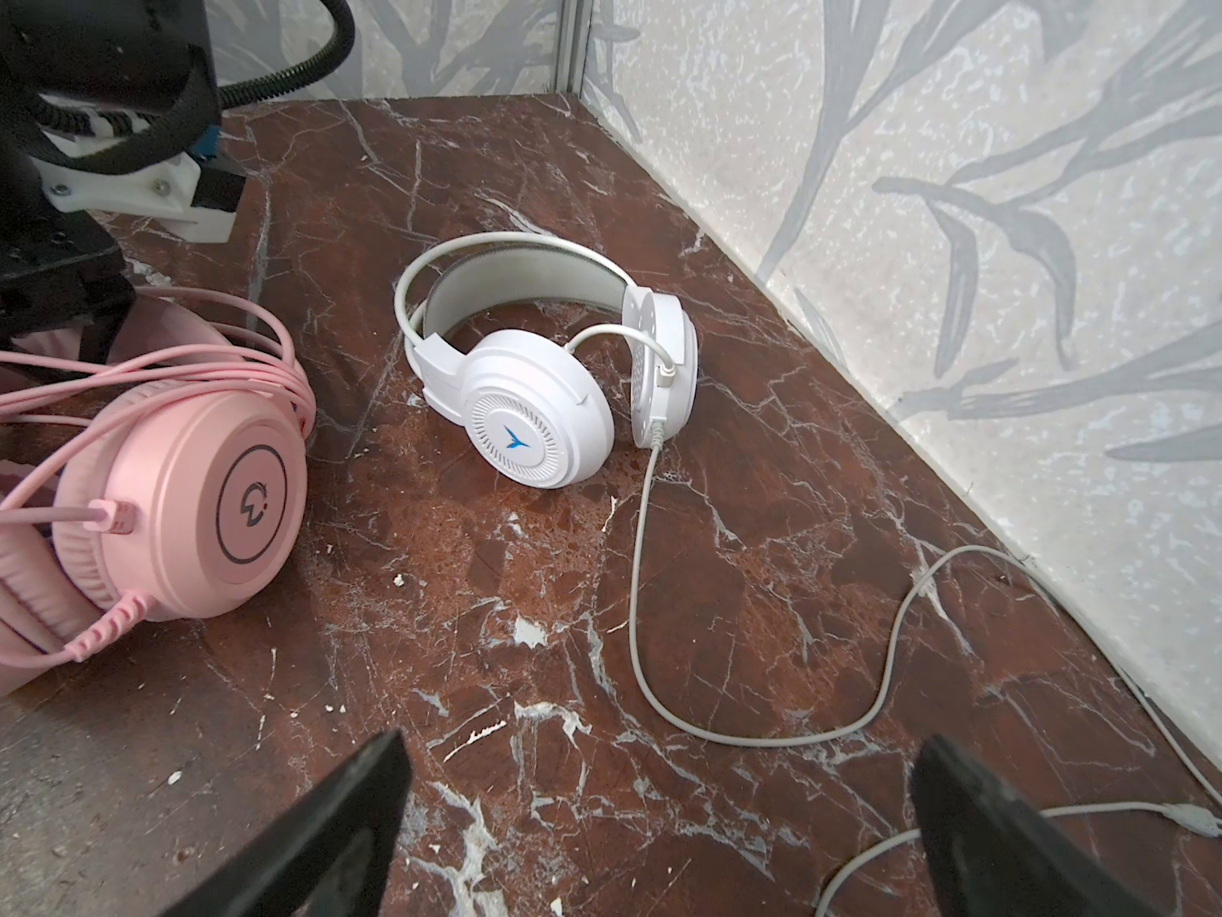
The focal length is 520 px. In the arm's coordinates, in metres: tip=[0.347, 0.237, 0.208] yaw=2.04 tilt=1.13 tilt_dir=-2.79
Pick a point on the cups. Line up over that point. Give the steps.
Cups: pixel (177, 509)
Spot straight below the gripper: (546, 835)
Error right in the picture ~ -0.160 m
Error up in the picture ~ 0.090 m
Picture right, in the arm's axes = (cos(yaw), sin(yaw)) = (cos(2.04), sin(2.04)) = (-0.452, 0.892)
Picture up, in the arm's axes = (-sin(yaw), cos(yaw)) = (-0.892, -0.452)
Move = error right * picture right + error up * picture up = -0.160 * (-0.452, 0.892) + 0.090 * (-0.892, -0.452) = (-0.008, -0.183) m
Goal = tip + move = (0.347, 0.237) + (-0.008, -0.183) = (0.339, 0.054) m
Distance to move = sqrt((-0.008)**2 + (-0.183)**2) = 0.183 m
Lined up to begin with (within 0.02 m)? 0.183 >= 0.02, so no
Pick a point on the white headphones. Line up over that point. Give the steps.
White headphones: pixel (534, 398)
Spot straight below the gripper: (546, 835)
Error right in the picture ~ -0.037 m
Error up in the picture ~ 0.176 m
Picture right, in the arm's axes = (cos(yaw), sin(yaw)) = (cos(2.04), sin(2.04)) = (-0.452, 0.892)
Picture up, in the arm's axes = (-sin(yaw), cos(yaw)) = (-0.892, -0.452)
Move = error right * picture right + error up * picture up = -0.037 * (-0.452, 0.892) + 0.176 * (-0.892, -0.452) = (-0.140, -0.113) m
Goal = tip + move = (0.347, 0.237) + (-0.140, -0.113) = (0.207, 0.124) m
Distance to move = sqrt((-0.140)**2 + (-0.113)**2) = 0.180 m
Lined up to begin with (within 0.02 m)? 0.180 >= 0.02, so no
